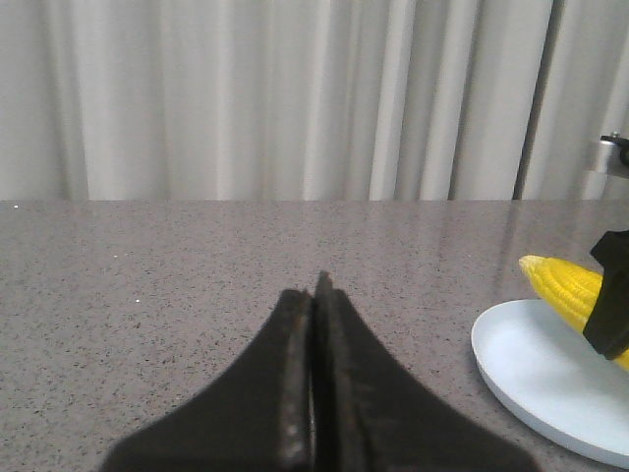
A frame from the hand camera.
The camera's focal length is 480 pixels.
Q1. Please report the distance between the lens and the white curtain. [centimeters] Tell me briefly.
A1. The white curtain sits about 65.1 cm away.

